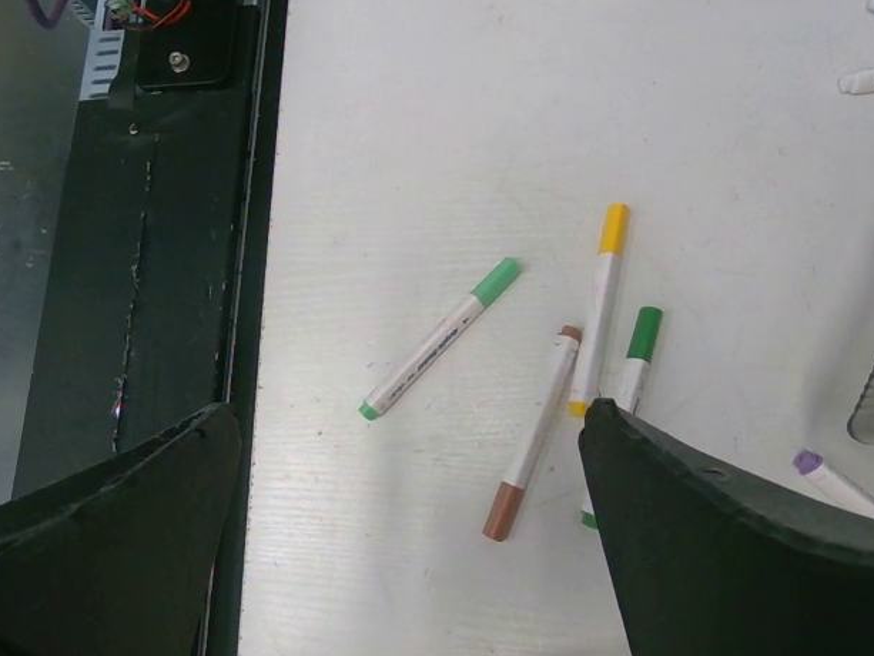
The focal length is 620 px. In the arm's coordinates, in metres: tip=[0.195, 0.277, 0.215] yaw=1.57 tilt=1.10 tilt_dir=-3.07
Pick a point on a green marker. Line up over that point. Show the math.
Green marker: pixel (486, 290)
Where the gripper would land: (469, 453)
Gap right in the picture ≈ 0.013 m
Gap up in the picture ≈ 0.092 m
Picture right, in the arm's axes = (cos(yaw), sin(yaw)) = (cos(1.57), sin(1.57)) = (0.001, 1.000)
Picture up, in the arm's axes = (-sin(yaw), cos(yaw)) = (-1.000, 0.001)
Move = gap right × picture right + gap up × picture up = 0.013 × (0.001, 1.000) + 0.092 × (-1.000, 0.001) = (-0.092, 0.013) m
Target = tip + move = (0.195, 0.277) + (-0.092, 0.013) = (0.103, 0.290) m
Distance to move = √((-0.092)² + 0.013²) = 0.093 m
Lined up before the move (within 0.02 m)? 0.093 ≥ 0.02, so no
